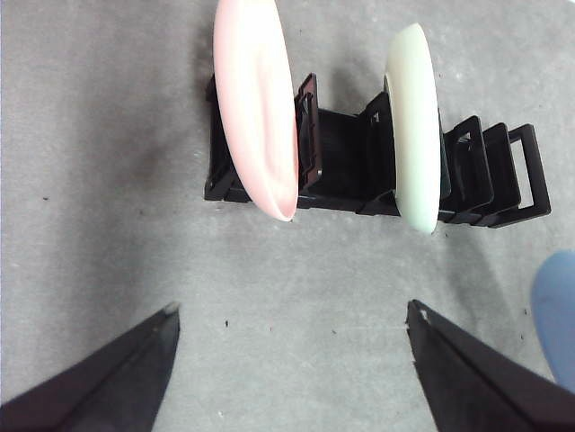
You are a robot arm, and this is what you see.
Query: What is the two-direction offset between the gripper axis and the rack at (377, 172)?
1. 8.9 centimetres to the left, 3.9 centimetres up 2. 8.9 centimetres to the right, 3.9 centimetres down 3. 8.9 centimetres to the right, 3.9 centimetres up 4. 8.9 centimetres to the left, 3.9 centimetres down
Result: 2
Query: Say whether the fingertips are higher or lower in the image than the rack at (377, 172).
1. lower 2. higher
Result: 1
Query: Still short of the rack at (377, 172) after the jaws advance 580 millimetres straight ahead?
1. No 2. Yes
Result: 1
